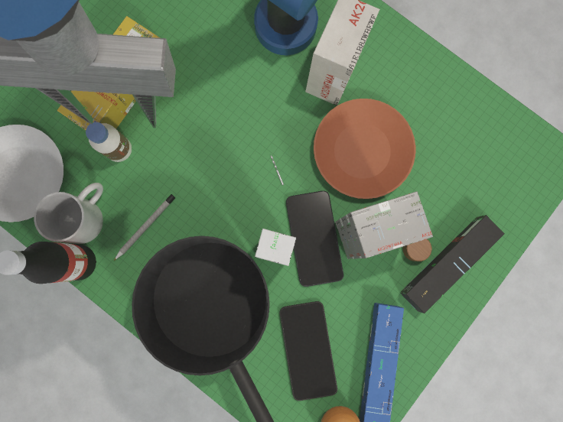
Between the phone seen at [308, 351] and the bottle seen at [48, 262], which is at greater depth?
The phone.
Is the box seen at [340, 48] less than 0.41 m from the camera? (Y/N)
N.
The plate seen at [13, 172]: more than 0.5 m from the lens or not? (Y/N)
Y.
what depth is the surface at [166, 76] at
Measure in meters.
Approximately 0.404 m.
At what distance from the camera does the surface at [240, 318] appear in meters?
Approximately 0.834 m.
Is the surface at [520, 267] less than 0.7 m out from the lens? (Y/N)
N.
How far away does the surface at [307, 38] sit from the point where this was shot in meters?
Approximately 0.855 m.
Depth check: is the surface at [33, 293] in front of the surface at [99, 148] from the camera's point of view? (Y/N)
N.
